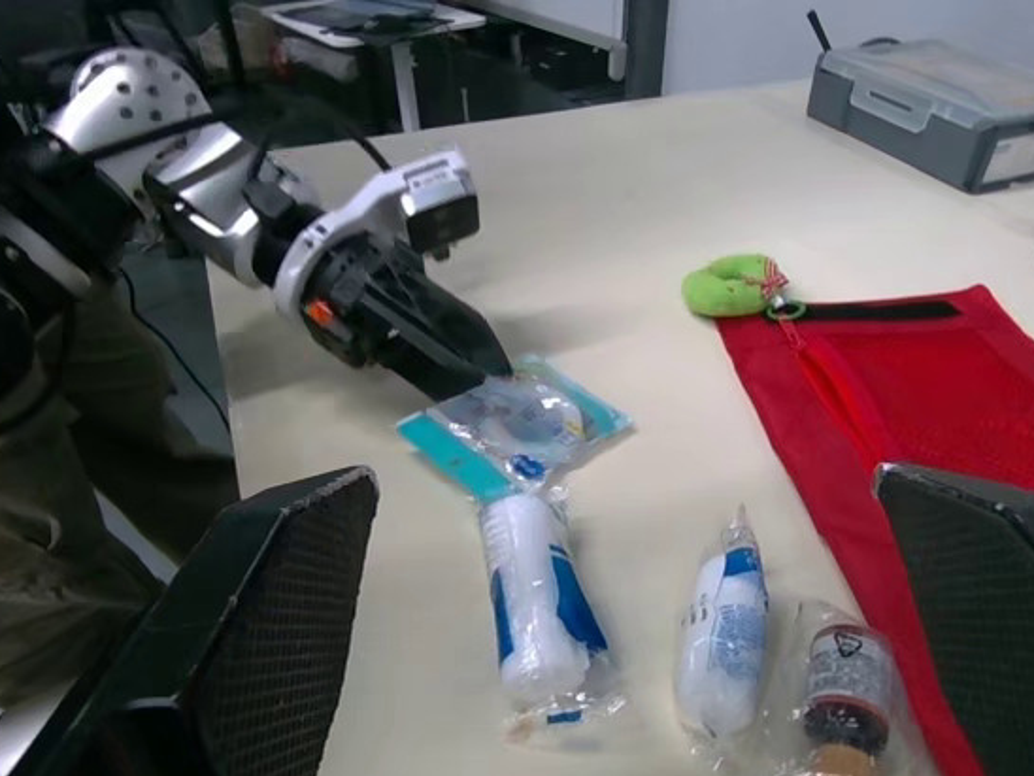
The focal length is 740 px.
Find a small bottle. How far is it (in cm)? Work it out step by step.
Location: (850, 697)
Endpoints: (803, 719), (886, 723)
Apparent span = √((886 - 803)² + (723 - 719)²) = 83 px
True span ≈ 2.8 cm
Distance from the camera = focal length × true span / apparent span = 740 × 2.8 / 83 = 25.0 cm
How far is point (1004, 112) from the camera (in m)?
0.577
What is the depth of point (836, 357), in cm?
41.0
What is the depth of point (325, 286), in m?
0.358
